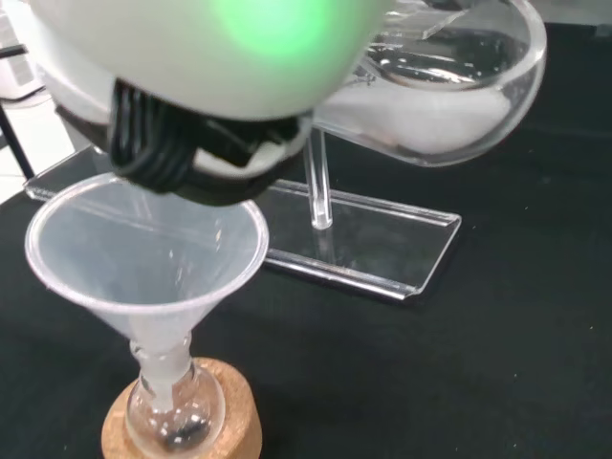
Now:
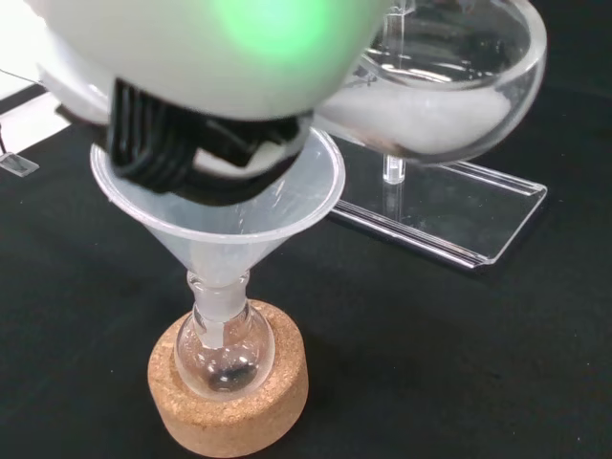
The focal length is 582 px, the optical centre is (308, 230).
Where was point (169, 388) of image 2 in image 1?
[125, 456]
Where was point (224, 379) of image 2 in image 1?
[178, 439]
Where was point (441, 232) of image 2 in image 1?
[371, 269]
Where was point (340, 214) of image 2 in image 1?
[275, 263]
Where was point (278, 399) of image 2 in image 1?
[233, 451]
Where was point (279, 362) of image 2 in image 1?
[230, 416]
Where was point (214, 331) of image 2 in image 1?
[163, 394]
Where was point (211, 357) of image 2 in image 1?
[163, 420]
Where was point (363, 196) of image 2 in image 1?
[295, 243]
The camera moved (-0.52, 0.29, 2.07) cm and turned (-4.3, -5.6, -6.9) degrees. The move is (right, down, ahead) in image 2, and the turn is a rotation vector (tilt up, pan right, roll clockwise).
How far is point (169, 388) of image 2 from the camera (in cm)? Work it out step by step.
Match in image 1: (125, 456)
Lens distortion: small
Corrected for the turn = (125, 456) rotated by (4.3, 5.6, 6.9) degrees = (168, 383)
Disparity in y = 383 - 388 = -5 px, too small to triangulate
Depth ~ 27.7 cm
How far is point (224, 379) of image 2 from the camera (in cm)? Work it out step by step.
Match in image 1: (178, 439)
Lens distortion: small
Corrected for the turn = (178, 439) rotated by (4.3, 5.6, 6.9) degrees = (218, 375)
Disparity in x = 218 - 224 = -6 px, too small to triangulate
Depth ~ 27.4 cm
